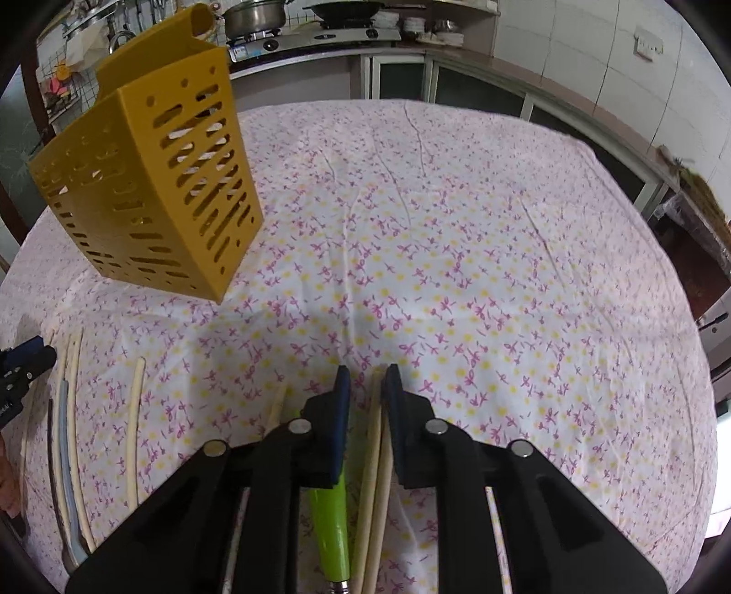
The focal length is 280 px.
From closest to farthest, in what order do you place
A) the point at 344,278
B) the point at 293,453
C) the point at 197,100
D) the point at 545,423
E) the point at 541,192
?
the point at 293,453 < the point at 197,100 < the point at 545,423 < the point at 344,278 < the point at 541,192

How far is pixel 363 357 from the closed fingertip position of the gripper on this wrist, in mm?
10

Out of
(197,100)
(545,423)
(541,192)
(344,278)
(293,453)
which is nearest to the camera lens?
(293,453)

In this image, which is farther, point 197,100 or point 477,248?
point 477,248

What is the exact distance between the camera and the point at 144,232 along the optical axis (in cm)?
10.5

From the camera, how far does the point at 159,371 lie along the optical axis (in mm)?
124

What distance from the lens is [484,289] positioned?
15.2 centimetres

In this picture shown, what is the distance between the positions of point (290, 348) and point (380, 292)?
0.06 metres

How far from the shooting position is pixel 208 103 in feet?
0.31

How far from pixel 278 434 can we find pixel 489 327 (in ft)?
0.38

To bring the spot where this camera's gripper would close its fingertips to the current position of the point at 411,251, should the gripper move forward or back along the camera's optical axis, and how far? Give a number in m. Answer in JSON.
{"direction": "forward", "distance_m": 0.038}

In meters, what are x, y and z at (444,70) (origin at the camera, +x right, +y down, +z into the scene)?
(0.331, -0.977, 0.862)

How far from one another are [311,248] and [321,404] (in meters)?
0.10

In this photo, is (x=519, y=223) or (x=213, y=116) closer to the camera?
(x=213, y=116)

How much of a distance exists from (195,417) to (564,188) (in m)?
0.36

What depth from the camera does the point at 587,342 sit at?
0.13 meters

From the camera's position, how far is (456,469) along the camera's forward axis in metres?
0.06

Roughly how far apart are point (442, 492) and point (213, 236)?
155 mm

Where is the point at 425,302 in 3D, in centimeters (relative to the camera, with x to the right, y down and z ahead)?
(3.1, 0.1, 14.8)

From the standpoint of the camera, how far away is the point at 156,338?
13.4cm

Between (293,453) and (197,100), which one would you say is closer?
(293,453)

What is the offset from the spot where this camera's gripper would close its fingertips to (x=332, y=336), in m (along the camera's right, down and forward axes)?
(-0.018, -0.018, 0.009)

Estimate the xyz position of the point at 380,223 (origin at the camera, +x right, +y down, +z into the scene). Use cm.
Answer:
(0.9, -5.1, 18.1)

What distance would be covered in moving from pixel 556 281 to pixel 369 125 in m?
0.25

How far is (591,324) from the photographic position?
13.9cm

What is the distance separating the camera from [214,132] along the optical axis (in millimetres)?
109

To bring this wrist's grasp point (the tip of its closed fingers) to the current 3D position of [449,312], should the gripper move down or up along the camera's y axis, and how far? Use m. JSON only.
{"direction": "up", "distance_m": 0.030}
